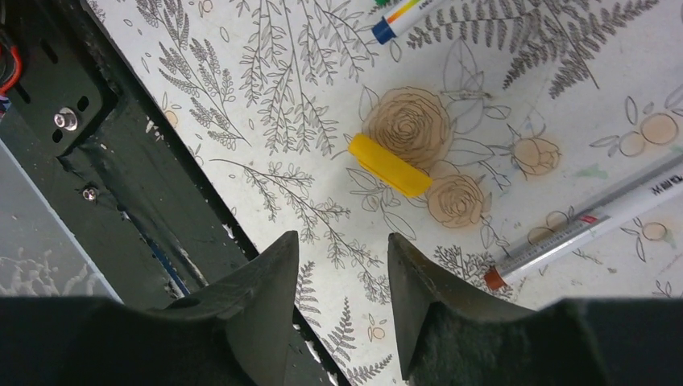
The spot at pixel (639,170) lies at roughly 14 centimetres from the camera.
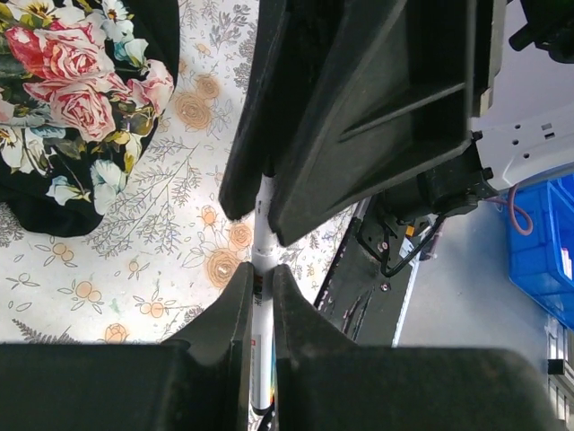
The spot at pixel (554,259) lies at roughly 68 centimetres from the camera.
